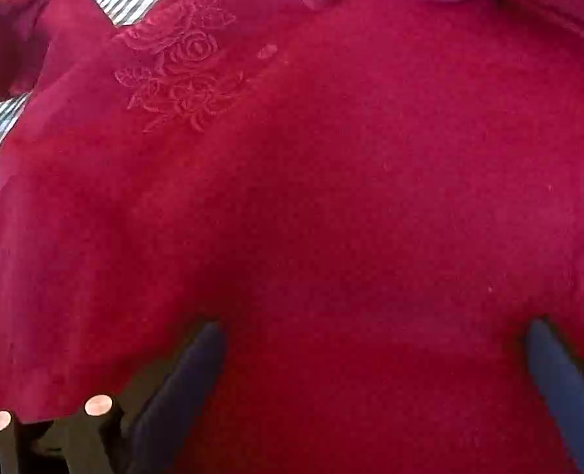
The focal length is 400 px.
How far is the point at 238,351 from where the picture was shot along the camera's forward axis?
0.366 feet

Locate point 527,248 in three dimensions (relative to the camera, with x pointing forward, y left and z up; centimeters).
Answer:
(10.7, -7.0, -0.4)

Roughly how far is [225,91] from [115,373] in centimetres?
13.4

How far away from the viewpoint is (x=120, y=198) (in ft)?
0.520

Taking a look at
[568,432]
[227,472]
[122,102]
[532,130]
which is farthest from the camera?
[122,102]

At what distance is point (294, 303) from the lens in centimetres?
11.6

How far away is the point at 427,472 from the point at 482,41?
178mm

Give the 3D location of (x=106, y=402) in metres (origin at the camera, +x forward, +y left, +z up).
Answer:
(0.075, 0.041, -0.035)

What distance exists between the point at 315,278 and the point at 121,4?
1.558ft

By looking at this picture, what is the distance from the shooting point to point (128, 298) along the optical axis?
13.0cm

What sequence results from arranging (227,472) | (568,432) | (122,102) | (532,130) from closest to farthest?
1. (568,432)
2. (227,472)
3. (532,130)
4. (122,102)

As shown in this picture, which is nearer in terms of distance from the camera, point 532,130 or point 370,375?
point 370,375

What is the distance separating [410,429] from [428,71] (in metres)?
0.136

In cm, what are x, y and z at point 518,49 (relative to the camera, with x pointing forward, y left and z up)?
(15.2, -10.2, 8.8)

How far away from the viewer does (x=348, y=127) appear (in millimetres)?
144

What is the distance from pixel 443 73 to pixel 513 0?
0.085 meters

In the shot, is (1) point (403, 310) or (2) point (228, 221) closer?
(1) point (403, 310)

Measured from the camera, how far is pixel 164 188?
0.506ft

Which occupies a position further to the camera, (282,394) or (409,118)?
(409,118)

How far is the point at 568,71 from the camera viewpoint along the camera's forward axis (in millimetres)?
139

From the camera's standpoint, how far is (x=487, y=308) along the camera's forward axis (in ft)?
0.334

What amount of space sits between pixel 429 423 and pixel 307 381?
1.29 inches

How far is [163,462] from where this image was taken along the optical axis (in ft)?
0.252
